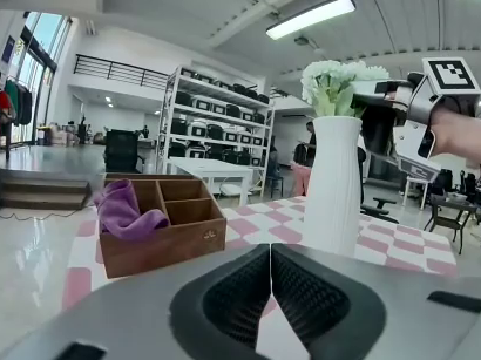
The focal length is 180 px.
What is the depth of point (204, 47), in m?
2.839
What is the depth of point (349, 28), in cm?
212.6
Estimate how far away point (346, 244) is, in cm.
19.9
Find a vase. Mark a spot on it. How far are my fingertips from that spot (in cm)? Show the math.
Where the fingertips would meet: pixel (279, 239), depth ≈ 11.0 cm
Vase: pixel (332, 204), depth ≈ 21.5 cm
Forward = object depth - fingertip depth = 21.5 - 11.0 = 10.5 cm
Right of the fingertips ≈ 7.5 cm
Down from the fingertips ≈ 0.6 cm
Total distance = sqrt(forward^2 + right^2 + down^2) = sqrt(10.5^2 + 7.5^2 + 0.6^2) = 12.9 cm
